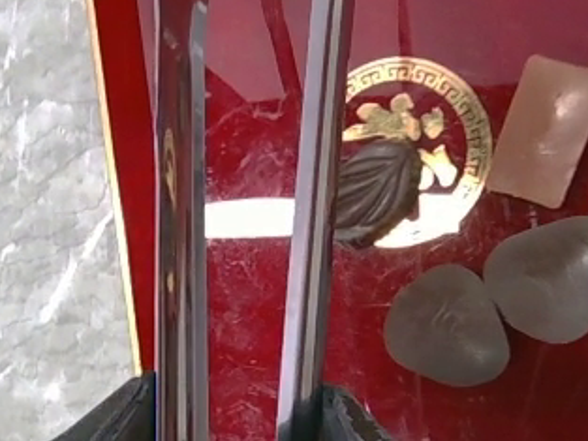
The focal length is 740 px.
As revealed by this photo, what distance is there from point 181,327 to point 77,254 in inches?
4.85

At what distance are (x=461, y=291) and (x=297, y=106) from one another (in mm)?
79

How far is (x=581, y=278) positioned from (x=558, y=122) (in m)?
0.041

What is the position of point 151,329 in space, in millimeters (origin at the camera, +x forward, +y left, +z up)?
(229, 45, -34)

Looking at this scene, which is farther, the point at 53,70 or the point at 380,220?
the point at 53,70

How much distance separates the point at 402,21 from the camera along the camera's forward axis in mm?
227

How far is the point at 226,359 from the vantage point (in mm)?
238

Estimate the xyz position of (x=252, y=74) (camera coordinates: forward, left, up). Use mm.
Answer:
(240, 13, 46)

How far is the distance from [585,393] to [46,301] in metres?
0.181

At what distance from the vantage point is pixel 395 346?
0.662 feet

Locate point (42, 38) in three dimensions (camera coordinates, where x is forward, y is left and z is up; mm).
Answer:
(263, 88, 63)

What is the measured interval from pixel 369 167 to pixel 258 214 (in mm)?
43

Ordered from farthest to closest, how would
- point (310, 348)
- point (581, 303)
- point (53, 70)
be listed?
1. point (53, 70)
2. point (581, 303)
3. point (310, 348)

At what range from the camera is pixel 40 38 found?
0.862ft

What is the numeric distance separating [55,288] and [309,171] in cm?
14.9

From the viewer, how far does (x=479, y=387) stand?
215mm

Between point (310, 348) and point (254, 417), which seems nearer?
point (310, 348)

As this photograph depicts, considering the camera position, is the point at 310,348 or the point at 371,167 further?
the point at 371,167

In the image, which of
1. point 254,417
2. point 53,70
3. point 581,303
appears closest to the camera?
point 581,303

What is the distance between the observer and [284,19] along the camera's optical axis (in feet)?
0.782

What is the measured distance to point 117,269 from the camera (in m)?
0.252

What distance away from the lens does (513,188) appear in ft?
0.655

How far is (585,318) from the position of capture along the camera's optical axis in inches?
7.45
